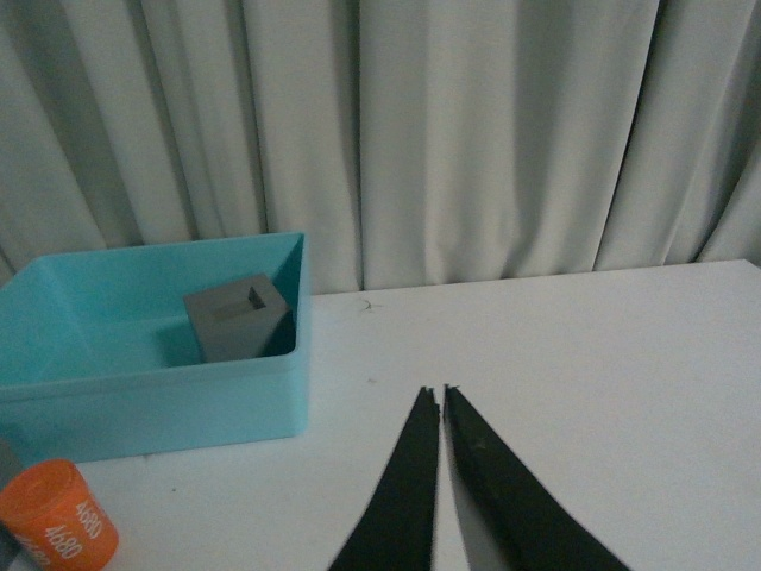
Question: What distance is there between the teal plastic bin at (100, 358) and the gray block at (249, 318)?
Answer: 0.225 m

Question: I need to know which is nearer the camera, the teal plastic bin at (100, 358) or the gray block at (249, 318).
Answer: the gray block

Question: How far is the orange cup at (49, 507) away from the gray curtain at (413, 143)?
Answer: 0.445 m

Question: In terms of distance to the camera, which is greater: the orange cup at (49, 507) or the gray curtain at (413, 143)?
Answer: the gray curtain

